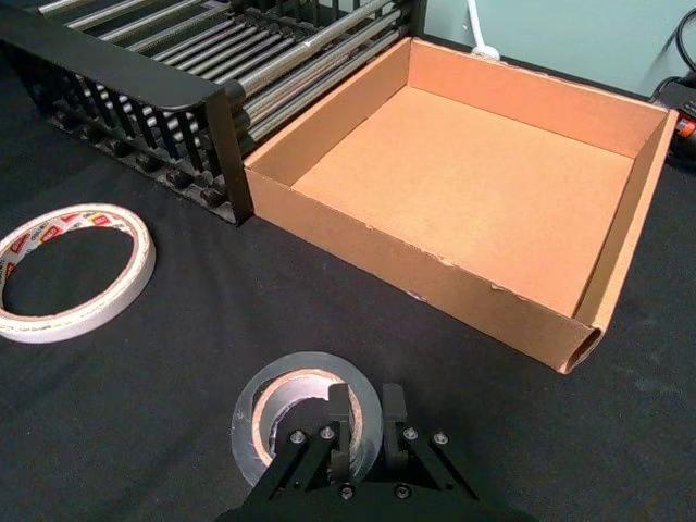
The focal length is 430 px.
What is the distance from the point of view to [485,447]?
7.09 inches

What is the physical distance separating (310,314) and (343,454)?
8.7 cm

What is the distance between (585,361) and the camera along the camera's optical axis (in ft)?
0.673

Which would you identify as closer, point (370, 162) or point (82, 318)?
point (82, 318)

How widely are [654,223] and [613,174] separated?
4.9 centimetres

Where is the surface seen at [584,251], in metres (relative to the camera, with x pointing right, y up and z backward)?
(0.138, 0.009, -0.251)

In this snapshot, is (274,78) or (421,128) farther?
(421,128)

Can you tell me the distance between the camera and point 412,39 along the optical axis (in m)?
0.347

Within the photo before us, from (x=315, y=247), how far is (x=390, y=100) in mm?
173

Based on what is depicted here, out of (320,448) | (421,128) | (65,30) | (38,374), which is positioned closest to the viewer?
(320,448)

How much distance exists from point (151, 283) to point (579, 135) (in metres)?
0.314

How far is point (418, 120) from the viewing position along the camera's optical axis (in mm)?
339

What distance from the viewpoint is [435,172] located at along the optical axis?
0.298 meters

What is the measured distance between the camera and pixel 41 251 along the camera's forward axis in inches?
9.87

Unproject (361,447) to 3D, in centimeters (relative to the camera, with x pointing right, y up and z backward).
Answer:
(0.4, -7.2, -17.0)

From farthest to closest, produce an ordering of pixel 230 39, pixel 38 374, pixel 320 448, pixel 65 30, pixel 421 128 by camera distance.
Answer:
1. pixel 230 39
2. pixel 421 128
3. pixel 65 30
4. pixel 38 374
5. pixel 320 448

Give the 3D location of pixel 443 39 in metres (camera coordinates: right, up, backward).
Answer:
(0.096, 0.235, -0.439)

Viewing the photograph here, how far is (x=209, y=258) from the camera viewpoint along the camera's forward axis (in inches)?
9.78

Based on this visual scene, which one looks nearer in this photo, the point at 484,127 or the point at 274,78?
the point at 274,78

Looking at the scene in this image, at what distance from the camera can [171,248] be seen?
0.253m

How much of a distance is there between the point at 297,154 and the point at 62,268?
0.154 m

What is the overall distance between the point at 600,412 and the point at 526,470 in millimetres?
46

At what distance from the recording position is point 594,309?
0.183 metres
